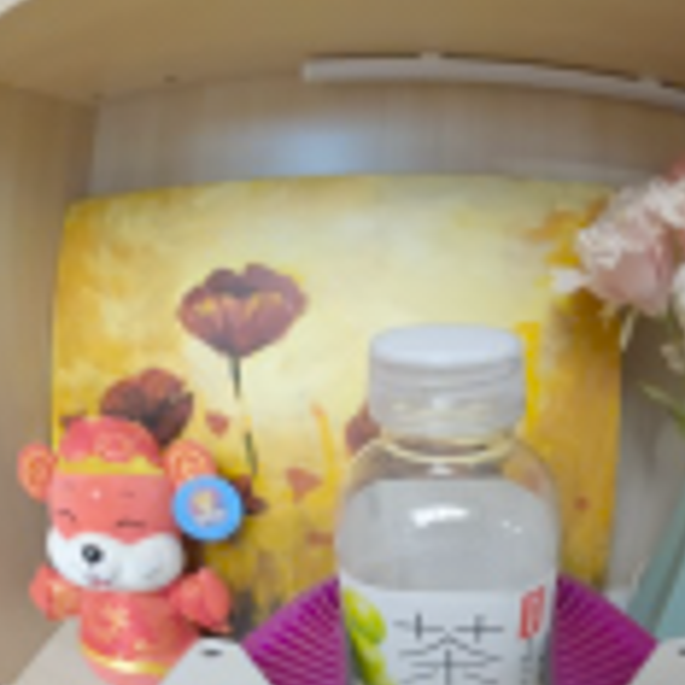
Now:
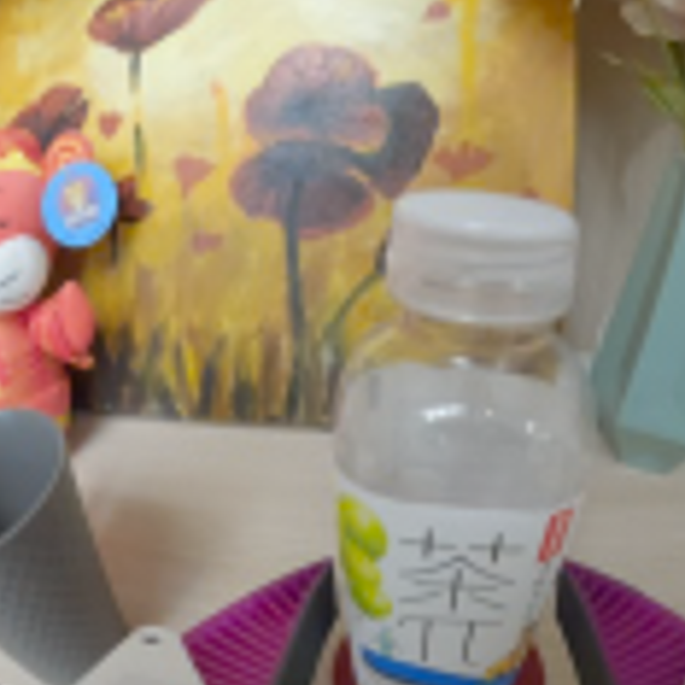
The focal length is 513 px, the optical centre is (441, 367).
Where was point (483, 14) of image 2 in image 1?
[543, 345]
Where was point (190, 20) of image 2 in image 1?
[283, 335]
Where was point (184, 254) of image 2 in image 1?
[300, 545]
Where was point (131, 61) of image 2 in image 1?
[231, 366]
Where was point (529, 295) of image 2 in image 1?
moved
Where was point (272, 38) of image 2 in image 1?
[364, 368]
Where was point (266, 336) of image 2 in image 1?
hidden
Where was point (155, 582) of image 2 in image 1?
out of view
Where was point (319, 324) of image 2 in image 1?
hidden
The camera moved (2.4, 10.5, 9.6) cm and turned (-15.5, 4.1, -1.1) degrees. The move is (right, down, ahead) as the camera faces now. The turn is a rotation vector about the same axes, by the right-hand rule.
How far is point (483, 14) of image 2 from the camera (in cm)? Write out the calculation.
Same point in image 1: (543, 345)
Lens distortion: too large to triangulate
Depth by eye: about 26.3 cm
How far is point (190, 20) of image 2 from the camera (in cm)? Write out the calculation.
Same point in image 1: (283, 335)
Lens distortion: too large to triangulate
Depth by eye: about 24.7 cm
